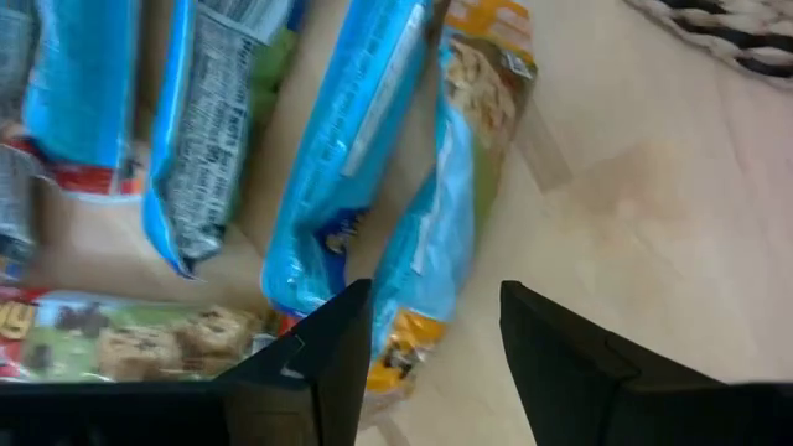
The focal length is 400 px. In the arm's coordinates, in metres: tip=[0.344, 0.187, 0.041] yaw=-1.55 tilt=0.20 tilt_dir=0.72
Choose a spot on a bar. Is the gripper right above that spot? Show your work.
Bar: at (428, 265)
Where the gripper would land: (437, 291)
Offset right in the image ~ -0.003 m
Offset up in the image ~ 0.007 m
Image right, in the arm's axes = (cos(yaw), sin(yaw)) = (cos(-1.55), sin(-1.55)) = (0.021, -1.000)
Image up, in the arm's axes = (-sin(yaw), cos(yaw)) = (1.000, 0.021)
Move = offset right * image right + offset up * image up = -0.003 * (0.021, -1.000) + 0.007 * (1.000, 0.021) = (0.007, 0.003) m
Goal = tip + move = (0.344, 0.187) + (0.007, 0.003) = (0.351, 0.190) m
Length of the move = sqrt(0.007**2 + 0.003**2) = 0.008 m
Lined up (within 0.02 m)? 0.008 < 0.02, so yes
